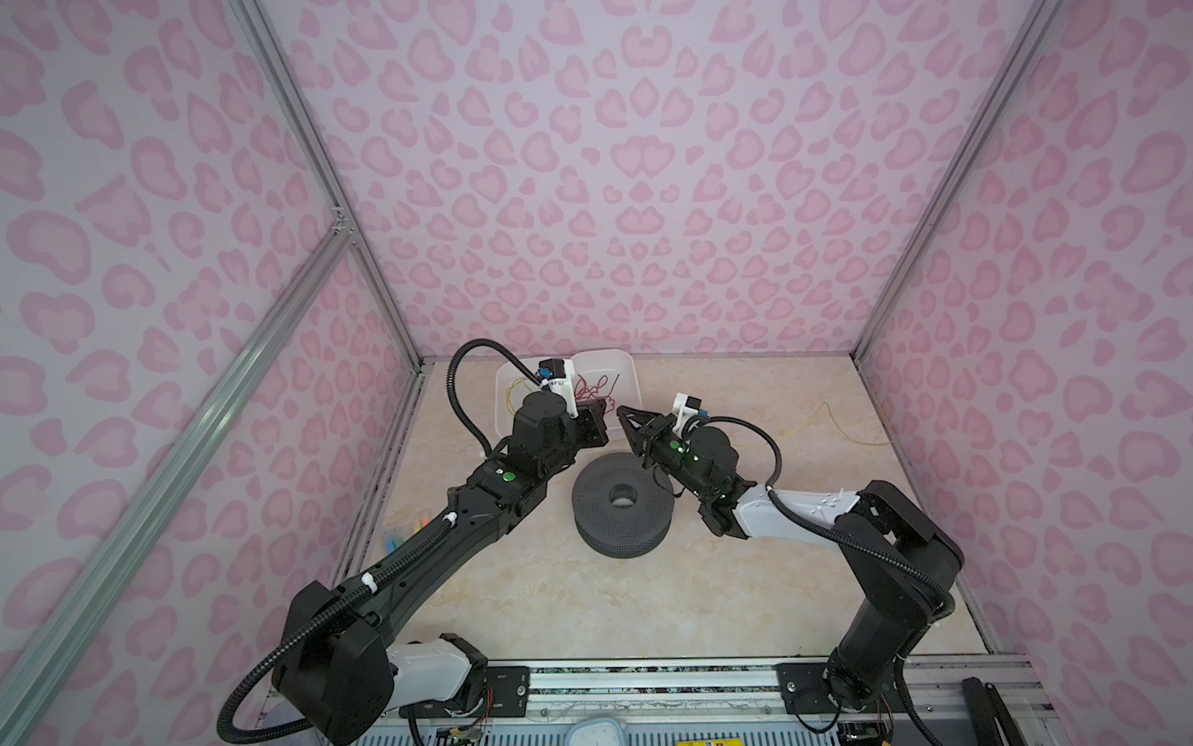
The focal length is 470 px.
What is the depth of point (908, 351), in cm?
108.5
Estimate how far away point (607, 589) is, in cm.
85.9
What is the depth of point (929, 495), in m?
1.014
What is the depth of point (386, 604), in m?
0.429
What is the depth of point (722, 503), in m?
0.684
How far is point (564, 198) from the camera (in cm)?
94.6
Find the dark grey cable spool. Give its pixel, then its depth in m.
(630, 524), 0.863 m
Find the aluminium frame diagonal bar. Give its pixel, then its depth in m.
(219, 408), 0.628 m
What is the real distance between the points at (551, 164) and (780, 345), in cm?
73.9
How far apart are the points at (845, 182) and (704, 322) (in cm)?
42.1
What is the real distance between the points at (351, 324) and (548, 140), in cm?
55.7
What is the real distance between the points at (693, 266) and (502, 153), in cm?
46.4
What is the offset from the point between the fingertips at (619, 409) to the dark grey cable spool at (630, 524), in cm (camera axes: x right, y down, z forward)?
2.2, 21.4, 4.1
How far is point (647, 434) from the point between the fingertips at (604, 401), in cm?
10.3
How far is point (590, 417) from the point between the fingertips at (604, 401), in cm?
10.9
